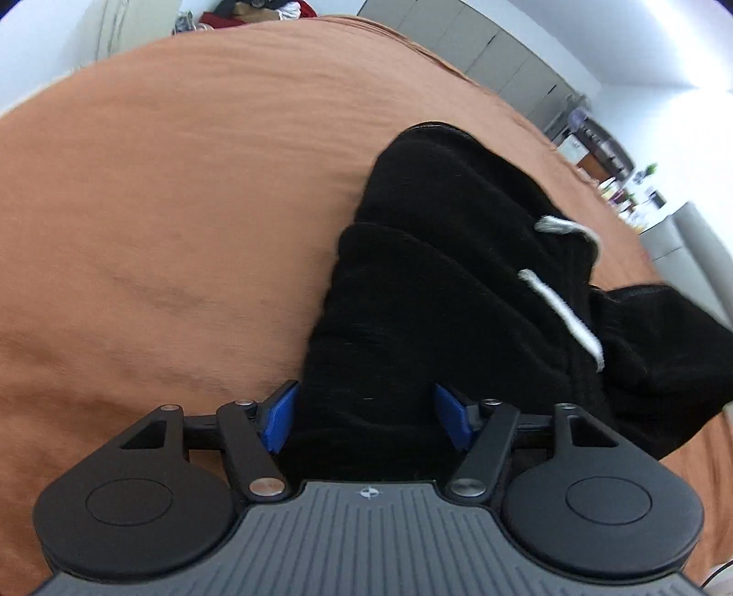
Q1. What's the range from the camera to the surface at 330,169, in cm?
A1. About 26.0 centimeters.

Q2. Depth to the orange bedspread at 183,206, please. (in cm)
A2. About 17.0 centimeters.

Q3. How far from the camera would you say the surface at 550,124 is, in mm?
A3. It's roughly 3090 millimeters from the lens.

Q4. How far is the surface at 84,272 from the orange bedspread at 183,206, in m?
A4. About 0.070 meters.

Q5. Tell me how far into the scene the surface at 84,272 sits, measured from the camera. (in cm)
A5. Maybe 12.0 centimeters.

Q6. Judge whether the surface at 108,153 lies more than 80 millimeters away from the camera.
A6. Yes

